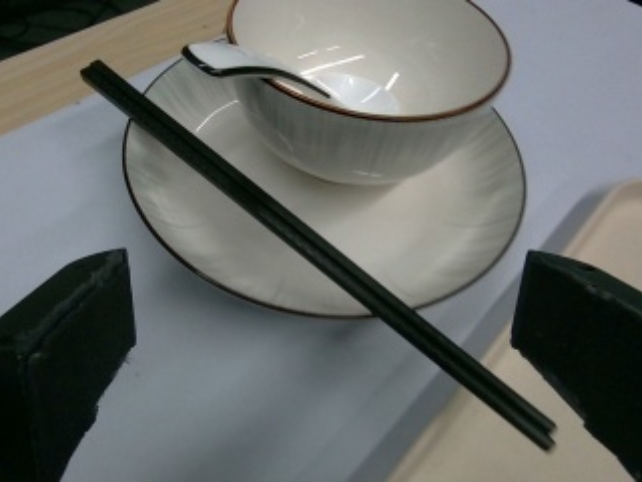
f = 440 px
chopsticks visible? Yes
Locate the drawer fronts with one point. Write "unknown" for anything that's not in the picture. unknown
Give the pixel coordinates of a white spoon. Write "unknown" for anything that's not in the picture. column 261, row 71
